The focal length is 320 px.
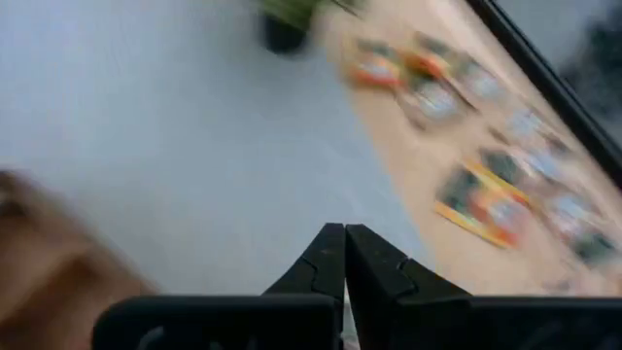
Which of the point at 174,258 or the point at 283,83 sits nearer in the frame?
the point at 174,258

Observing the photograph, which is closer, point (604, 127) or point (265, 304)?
point (265, 304)

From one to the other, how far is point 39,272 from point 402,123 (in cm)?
34.3

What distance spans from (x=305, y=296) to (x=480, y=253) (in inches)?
11.56

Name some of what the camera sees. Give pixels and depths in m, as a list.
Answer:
- tea sachets (482, 198): 0.307 m

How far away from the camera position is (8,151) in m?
0.274

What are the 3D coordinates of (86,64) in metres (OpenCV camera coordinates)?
(-0.238, -0.119, 0.327)

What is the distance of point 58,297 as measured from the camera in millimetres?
212

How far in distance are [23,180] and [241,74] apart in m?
0.212

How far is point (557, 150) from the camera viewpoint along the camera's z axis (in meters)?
0.339

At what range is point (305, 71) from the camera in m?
0.359

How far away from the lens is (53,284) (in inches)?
7.92

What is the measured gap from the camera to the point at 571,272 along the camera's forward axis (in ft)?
0.926

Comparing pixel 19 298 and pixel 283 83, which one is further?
pixel 283 83

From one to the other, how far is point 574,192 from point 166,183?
0.405 meters

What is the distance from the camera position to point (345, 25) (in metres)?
0.403

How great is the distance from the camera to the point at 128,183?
0.900 ft

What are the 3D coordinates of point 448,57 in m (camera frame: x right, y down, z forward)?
(0.171, -0.150, 0.391)
